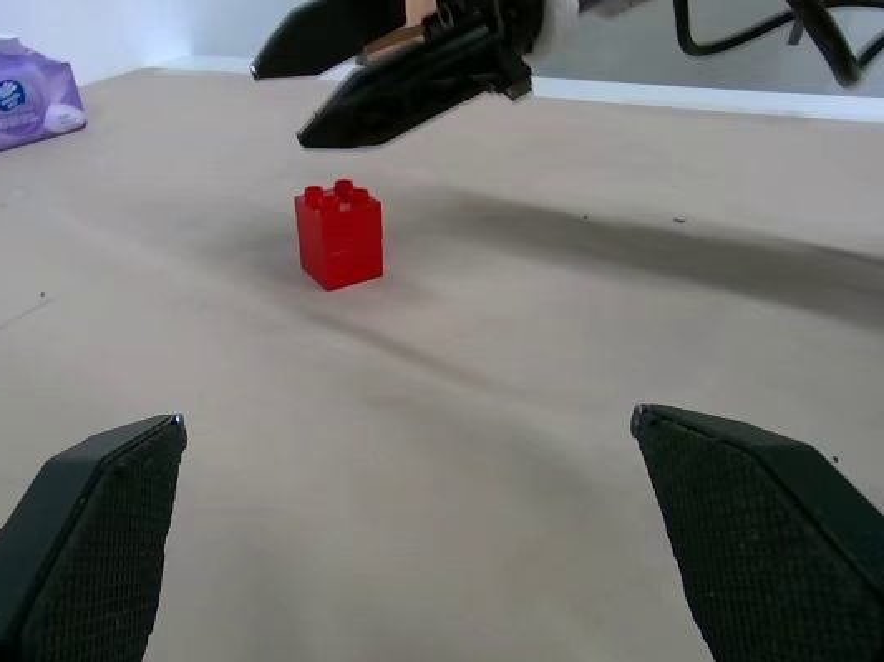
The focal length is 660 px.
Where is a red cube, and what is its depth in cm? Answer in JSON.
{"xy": [339, 234], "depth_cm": 29.1}
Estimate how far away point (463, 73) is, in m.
0.241
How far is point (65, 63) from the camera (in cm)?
56.1
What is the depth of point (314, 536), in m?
0.179
